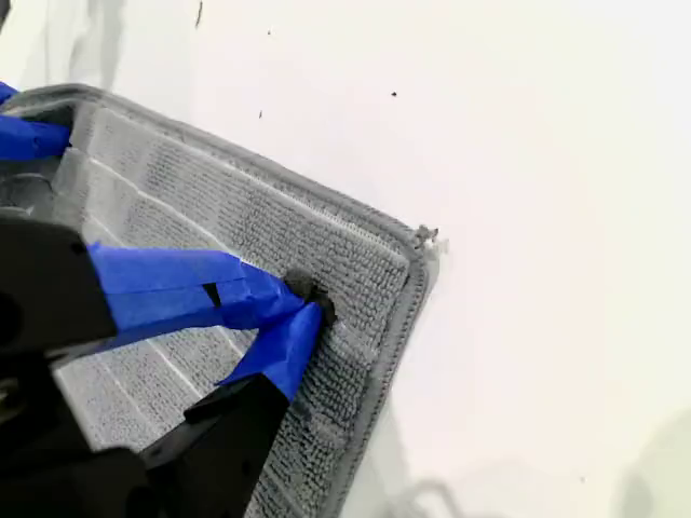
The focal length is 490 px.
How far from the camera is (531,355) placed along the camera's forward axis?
99 millimetres

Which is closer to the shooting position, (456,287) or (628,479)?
(628,479)

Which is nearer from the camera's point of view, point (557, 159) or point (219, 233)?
point (557, 159)

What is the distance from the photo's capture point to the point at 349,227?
13.1 centimetres

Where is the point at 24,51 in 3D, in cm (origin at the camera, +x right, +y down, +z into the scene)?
(-20.7, -13.3, 31.0)

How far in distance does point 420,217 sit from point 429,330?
0.03 metres

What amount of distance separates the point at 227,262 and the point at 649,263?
83 mm

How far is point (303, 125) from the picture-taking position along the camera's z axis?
5.70 inches

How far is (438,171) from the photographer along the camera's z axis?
116 millimetres

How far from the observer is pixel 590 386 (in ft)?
0.30

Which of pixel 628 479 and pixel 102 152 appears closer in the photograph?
pixel 628 479

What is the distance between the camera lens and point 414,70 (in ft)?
0.40

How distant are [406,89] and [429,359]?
0.07m

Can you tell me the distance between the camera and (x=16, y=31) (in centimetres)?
32.5

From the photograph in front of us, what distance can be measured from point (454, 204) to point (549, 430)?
0.05m

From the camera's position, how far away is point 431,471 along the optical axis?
0.366 feet

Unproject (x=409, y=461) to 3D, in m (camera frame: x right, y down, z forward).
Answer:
(0.014, 0.048, 0.115)

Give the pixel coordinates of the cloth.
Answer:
(217, 206)
